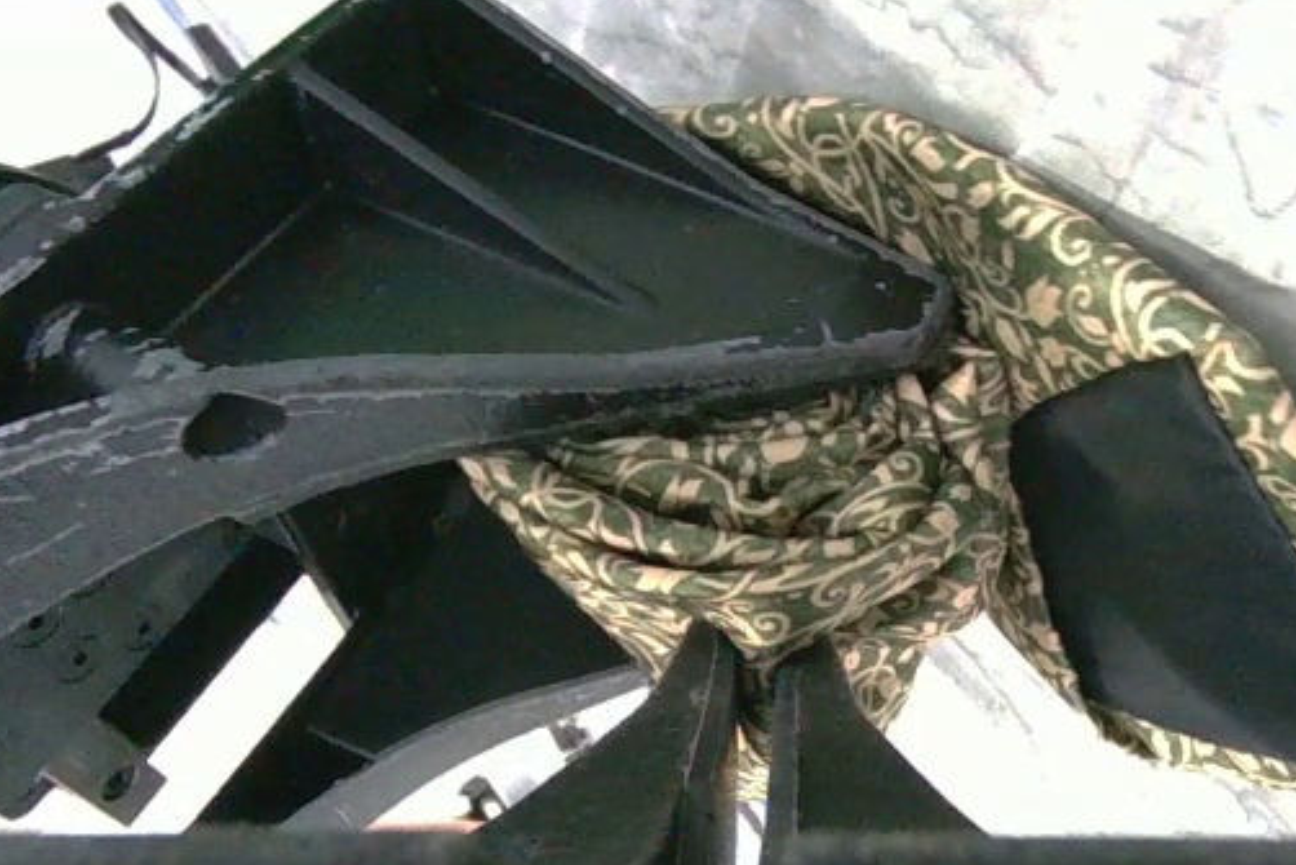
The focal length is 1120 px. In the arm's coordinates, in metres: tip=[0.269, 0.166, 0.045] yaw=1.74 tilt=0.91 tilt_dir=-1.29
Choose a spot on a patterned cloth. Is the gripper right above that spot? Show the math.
Patterned cloth: at (811, 522)
Spot straight below the gripper: (989, 490)
Offset right in the picture ≈ 0.002 m
Offset up in the picture ≈ 0.025 m, after correcting for the viewing angle (in raw pixels, the point is below the landing spot)
Picture right, in the arm's axes = (cos(yaw), sin(yaw)) = (cos(1.74), sin(1.74)) = (-0.168, 0.986)
Picture up, in the arm's axes = (-sin(yaw), cos(yaw)) = (-0.986, -0.168)
Move = offset right · picture right + offset up · picture up = 0.002 · (-0.168, 0.986) + 0.025 · (-0.986, -0.168) = (-0.025, -0.002) m
New position = tip + move = (0.269, 0.166) + (-0.025, -0.002) = (0.244, 0.164) m
Length of the move = √((-0.025)² + (-0.002)²) = 0.025 m
Lined up (within 0.02 m)? 0.025 ≥ 0.02, so no
